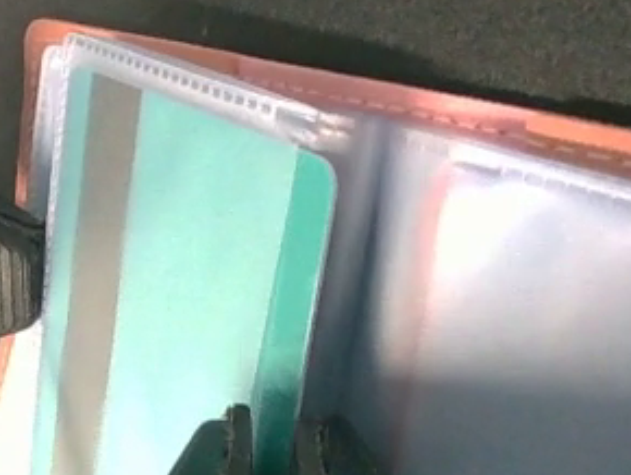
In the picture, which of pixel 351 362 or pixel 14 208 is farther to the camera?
pixel 14 208

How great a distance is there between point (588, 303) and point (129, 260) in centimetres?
6.5

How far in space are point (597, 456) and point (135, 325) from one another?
64 mm

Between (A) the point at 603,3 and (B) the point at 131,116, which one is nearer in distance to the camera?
(A) the point at 603,3

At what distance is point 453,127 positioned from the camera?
89 millimetres

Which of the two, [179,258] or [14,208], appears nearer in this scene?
[179,258]

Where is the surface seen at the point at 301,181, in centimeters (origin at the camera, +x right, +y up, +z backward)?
(-0.2, 0.6, -9.5)

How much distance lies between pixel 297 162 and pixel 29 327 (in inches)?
2.75

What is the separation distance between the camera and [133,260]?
119 millimetres

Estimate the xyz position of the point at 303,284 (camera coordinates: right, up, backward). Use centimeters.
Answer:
(-0.1, -0.5, -9.6)

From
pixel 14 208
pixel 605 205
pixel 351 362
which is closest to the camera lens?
pixel 605 205

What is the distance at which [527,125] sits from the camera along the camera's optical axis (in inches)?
3.27

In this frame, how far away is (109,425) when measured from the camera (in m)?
0.13

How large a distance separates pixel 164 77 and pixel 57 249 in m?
0.04

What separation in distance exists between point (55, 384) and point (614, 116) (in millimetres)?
98

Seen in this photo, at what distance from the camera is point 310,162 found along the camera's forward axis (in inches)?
3.70

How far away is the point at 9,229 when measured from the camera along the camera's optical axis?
131 millimetres

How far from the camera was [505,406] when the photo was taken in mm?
86

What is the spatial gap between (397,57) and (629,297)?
3.6 centimetres

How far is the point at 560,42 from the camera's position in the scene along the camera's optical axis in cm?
8.1

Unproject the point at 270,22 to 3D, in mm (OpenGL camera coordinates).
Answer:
(-6, 28, -109)

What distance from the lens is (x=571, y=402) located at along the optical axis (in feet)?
0.27

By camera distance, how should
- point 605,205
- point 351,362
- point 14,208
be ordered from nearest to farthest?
1. point 605,205
2. point 351,362
3. point 14,208
